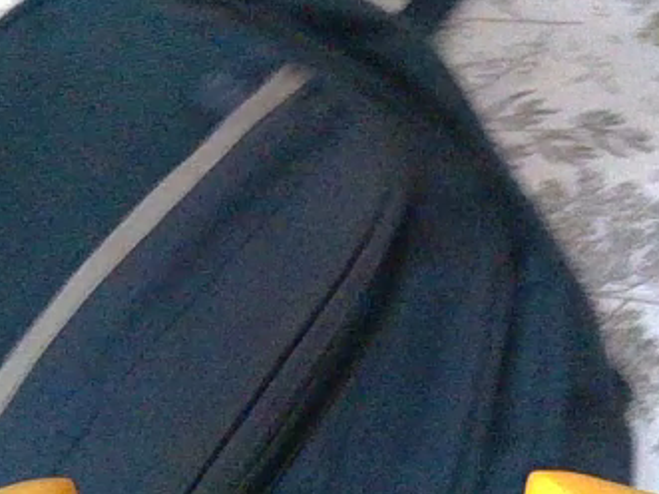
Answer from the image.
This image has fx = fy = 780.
1. From the surface at x=387, y=291, how far is the dark fabric near x=247, y=279?
Options: 16.3 centimetres | 8.6 centimetres | 4.6 centimetres
4.6 centimetres
2. Identify the one closer to the camera: the surface at x=544, y=325 or the surface at x=656, y=92.
Options: the surface at x=656, y=92 | the surface at x=544, y=325
the surface at x=544, y=325
3. How far back from the lens is the dark fabric near x=247, y=279?
Options: 30.3 centimetres | 19.2 centimetres
19.2 centimetres
4. What's the distance between the surface at x=94, y=443 and the surface at x=470, y=48?
Options: 25.0 centimetres | 10.7 centimetres | 7.0 centimetres | 16.3 centimetres
25.0 centimetres
